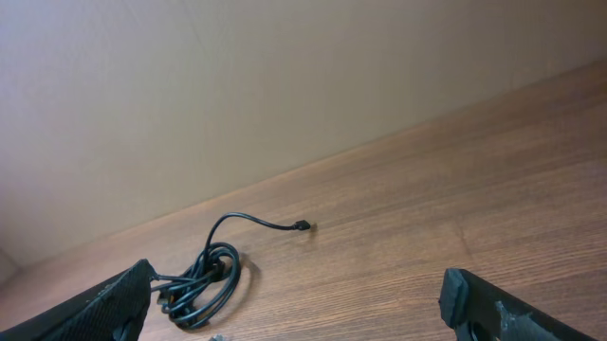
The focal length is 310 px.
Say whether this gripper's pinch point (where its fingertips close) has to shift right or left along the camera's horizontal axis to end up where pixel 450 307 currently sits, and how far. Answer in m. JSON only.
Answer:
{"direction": "right", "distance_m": 0.046}

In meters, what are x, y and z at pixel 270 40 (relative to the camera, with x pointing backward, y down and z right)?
(-0.543, -0.229, -0.053)

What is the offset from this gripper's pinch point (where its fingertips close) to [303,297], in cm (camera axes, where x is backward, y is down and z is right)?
(-24.4, 10.7, 0.4)

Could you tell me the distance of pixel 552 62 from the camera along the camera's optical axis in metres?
0.520

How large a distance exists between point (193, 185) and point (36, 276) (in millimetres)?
487

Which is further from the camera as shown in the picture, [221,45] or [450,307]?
[221,45]

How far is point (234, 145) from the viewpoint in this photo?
64.6 cm

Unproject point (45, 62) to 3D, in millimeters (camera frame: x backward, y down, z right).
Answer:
(-596, -209, -500)

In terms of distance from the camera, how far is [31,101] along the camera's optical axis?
63.7 cm

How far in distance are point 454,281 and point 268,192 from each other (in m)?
0.529

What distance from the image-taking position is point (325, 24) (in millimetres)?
524

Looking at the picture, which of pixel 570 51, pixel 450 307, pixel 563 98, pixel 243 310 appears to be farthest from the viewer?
pixel 570 51

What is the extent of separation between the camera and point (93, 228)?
78.9 centimetres

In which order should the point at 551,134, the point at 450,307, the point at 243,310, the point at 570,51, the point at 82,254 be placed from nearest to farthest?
the point at 450,307
the point at 243,310
the point at 551,134
the point at 570,51
the point at 82,254

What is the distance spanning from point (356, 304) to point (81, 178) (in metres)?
0.717

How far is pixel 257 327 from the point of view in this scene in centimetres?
33.1

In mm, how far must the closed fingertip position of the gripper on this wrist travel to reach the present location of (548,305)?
243

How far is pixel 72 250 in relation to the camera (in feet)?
2.673

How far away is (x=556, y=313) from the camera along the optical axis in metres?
0.225

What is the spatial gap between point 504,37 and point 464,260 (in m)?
0.418

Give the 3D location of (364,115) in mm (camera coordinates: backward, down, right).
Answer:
(-592, -105, 123)

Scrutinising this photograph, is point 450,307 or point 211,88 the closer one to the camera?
point 450,307

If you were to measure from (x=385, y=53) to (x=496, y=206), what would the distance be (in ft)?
1.065

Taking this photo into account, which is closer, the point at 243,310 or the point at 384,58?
the point at 243,310

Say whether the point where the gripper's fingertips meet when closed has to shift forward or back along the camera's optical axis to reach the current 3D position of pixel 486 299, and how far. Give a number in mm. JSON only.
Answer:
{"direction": "back", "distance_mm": 19}

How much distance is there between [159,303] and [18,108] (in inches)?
22.30

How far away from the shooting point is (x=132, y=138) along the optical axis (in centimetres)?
65.8
